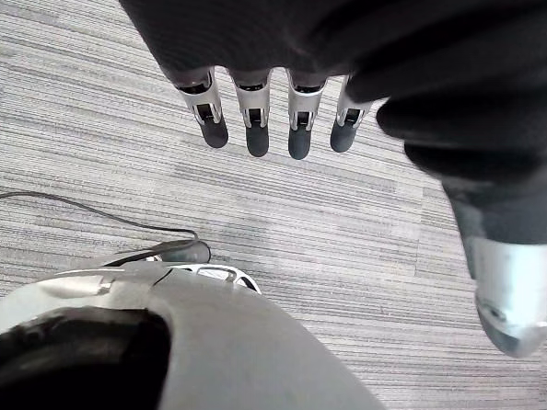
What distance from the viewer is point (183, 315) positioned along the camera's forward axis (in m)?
0.137

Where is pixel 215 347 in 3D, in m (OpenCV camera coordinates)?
(-0.023, 0.057, 0.111)

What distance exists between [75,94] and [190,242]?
36.0 centimetres

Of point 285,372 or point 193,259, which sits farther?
point 193,259

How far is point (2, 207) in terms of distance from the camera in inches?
20.87

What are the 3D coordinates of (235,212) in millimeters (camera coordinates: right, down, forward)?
(-82, 17, 611)

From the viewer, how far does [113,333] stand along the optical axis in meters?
0.139

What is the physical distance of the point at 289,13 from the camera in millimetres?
63

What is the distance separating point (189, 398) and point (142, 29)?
107mm

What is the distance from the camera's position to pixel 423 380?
0.669 meters

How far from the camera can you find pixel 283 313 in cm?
15.4

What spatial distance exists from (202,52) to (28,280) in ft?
2.065

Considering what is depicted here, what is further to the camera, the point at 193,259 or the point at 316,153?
the point at 316,153

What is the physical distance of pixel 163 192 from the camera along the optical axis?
1.925 feet

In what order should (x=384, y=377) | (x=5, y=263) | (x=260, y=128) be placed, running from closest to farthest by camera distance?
(x=260, y=128) < (x=5, y=263) < (x=384, y=377)

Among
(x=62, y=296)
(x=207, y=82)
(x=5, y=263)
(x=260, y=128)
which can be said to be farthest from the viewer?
(x=5, y=263)

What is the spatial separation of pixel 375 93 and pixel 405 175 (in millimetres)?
722

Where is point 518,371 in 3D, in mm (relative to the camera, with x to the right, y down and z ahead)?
(700, 477, 738)

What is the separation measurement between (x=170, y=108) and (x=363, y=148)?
0.451 metres

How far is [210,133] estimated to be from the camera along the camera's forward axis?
159 mm

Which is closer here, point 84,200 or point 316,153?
point 84,200

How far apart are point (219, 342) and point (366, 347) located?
65.4 centimetres

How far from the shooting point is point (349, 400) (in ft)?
0.319
